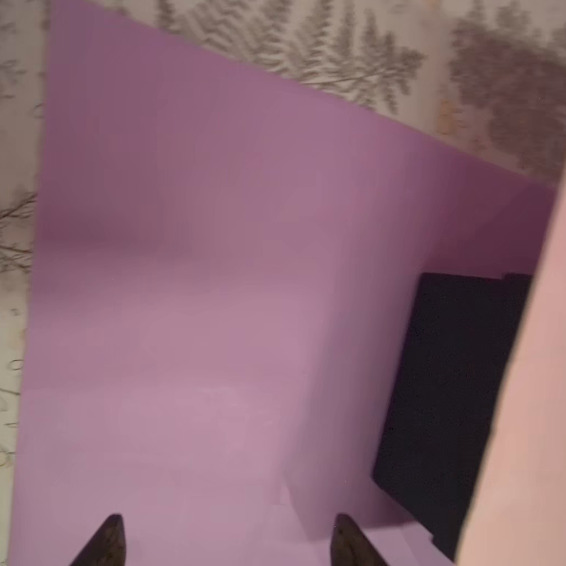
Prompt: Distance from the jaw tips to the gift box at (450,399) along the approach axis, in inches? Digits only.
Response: 3.6

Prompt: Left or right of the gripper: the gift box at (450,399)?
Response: right

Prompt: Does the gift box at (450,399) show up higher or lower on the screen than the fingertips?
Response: higher

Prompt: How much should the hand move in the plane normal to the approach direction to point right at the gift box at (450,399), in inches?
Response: right: 4.6 and down: 1.3

